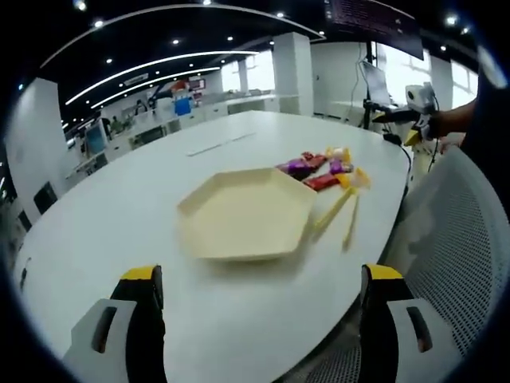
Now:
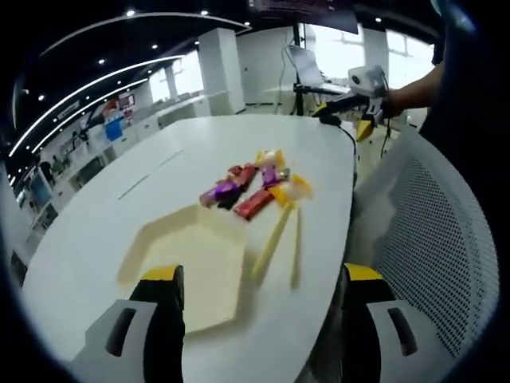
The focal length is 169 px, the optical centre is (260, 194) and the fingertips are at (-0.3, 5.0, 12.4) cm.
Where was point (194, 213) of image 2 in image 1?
[268, 174]
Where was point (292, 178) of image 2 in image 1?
[355, 171]
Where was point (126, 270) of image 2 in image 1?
[189, 203]
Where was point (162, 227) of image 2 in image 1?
[234, 179]
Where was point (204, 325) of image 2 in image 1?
[263, 252]
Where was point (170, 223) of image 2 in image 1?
[243, 178]
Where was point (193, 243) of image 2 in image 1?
[262, 197]
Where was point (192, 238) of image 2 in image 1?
[262, 193]
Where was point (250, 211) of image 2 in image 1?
[318, 186]
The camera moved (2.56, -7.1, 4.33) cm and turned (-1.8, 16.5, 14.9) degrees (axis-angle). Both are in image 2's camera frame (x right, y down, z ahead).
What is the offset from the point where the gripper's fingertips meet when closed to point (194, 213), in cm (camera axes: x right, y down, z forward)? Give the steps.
Match in image 1: (268, 174)
Lens distortion: small
Without the rotation = (268, 174) rotated by (1.8, -16.5, -14.9) degrees = (213, 173)
Parallax in y = 173 - 213 = -40 px
Pixels from centre = 173 - 194 = -21 px
Depth = (focal length * move down - pixels from centre * move ahead) / parallax = (169 * (-7.1) - (-21) * 4.33) / (-40) = (-1199.9 - (-90.93)) / (-40) = -1108.97 / (-40) = 27.7 cm
Right of the camera ~ -11.7 cm
Down from the camera ~ 3.3 cm
From the fingertips = (right, down, depth) - fingertips = (-11.7, 3.3, 27.7) - (-0.3, 5.0, 12.4) = (-11.4, -1.7, 15.3) cm
If I closed now, would that point be between the fingertips? no
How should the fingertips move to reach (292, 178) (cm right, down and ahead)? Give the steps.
Match in image 1: (355, 171)
Lens distortion: too large to triangulate
Estimated depth ~ 32.6 cm
Right of the camera = (x - centre x) * depth / focal length = (292 - 260) * 32.6 / 169 = 6.2 cm
Down from the camera = (y - centre y) * depth / focal length = (178 - 194) * 32.6 / 169 = -3.1 cm
From the fingertips = (right, down, depth) - fingertips = (6.2, -3.1, 32.6) - (-0.3, 5.0, 12.4) = (6.5, -8.1, 20.2) cm
If I closed now, would that point be between the fingertips? no
